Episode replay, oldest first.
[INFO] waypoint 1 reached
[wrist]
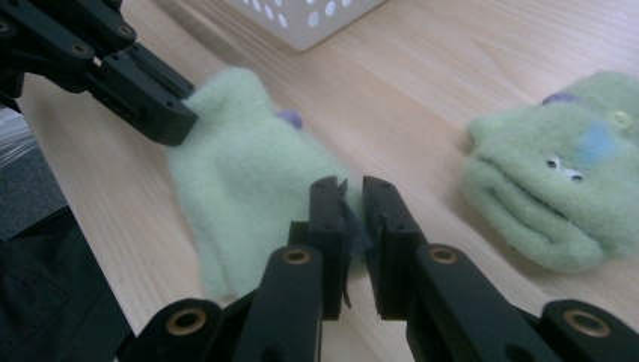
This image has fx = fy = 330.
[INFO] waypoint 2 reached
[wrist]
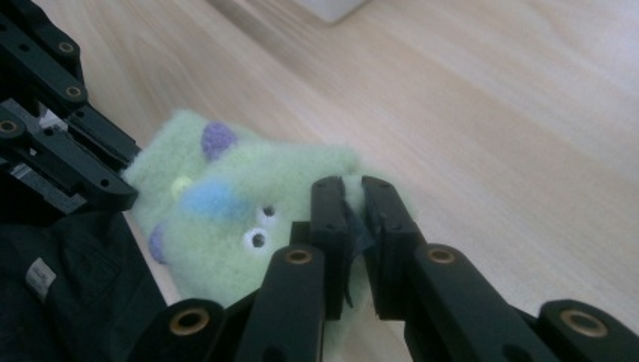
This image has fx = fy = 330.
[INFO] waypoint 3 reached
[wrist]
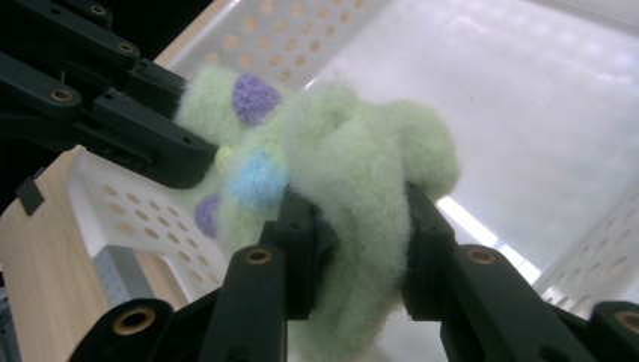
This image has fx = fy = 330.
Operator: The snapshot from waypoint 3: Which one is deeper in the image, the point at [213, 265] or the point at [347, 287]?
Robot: the point at [213, 265]
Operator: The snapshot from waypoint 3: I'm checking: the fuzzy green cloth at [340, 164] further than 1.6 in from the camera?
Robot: yes
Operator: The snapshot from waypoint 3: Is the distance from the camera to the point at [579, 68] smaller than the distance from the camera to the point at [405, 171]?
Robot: no
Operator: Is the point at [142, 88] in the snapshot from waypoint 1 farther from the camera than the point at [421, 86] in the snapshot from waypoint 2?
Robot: no
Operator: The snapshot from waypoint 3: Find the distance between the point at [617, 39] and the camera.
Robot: 7.2 in
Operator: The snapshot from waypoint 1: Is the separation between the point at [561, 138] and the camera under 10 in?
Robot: yes
